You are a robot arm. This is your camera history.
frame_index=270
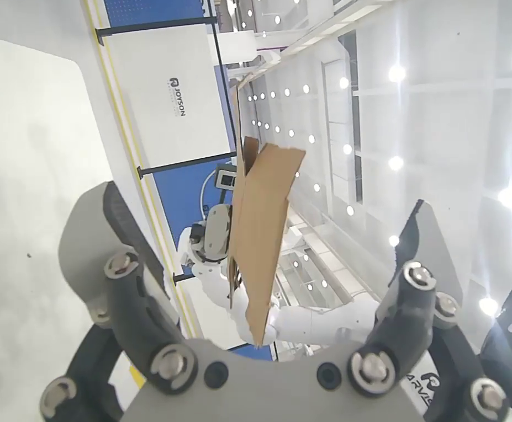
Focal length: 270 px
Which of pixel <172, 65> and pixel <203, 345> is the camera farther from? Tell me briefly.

Pixel <172, 65> is farther.

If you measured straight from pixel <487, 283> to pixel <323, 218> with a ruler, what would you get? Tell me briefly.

That's roughly 404 centimeters.

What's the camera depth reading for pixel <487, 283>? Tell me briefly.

Maybe 376 centimeters.

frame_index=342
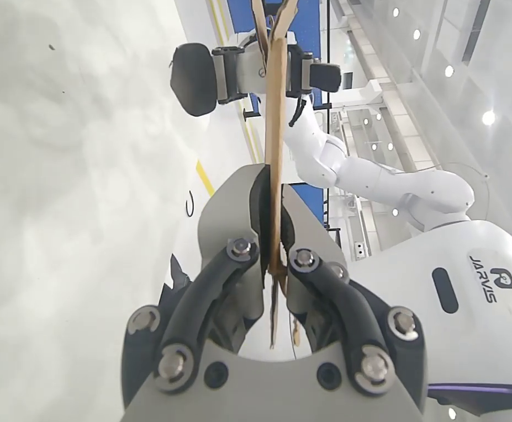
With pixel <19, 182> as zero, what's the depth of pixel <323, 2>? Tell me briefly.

Something like 232 centimeters.

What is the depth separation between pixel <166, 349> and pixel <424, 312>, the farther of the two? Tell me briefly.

It's 32 centimeters farther away.

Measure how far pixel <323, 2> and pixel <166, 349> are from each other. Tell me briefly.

About 343 centimeters.

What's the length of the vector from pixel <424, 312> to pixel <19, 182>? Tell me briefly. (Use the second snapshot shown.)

The distance is about 51 centimeters.

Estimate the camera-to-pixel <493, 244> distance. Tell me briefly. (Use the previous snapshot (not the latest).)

It's roughly 357 centimeters from the lens.

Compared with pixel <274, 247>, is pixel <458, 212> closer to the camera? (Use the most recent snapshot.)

No

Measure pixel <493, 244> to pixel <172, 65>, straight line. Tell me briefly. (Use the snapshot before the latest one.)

The distance is about 491 centimeters.

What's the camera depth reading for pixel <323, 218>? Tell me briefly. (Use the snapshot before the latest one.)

Approximately 733 centimeters.

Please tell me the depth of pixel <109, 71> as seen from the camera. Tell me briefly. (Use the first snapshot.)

I'd say 259 centimeters.

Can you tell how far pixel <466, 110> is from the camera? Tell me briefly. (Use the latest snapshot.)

432 centimeters.

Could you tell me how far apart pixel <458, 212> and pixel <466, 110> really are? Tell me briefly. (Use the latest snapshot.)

The distance is about 544 centimeters.

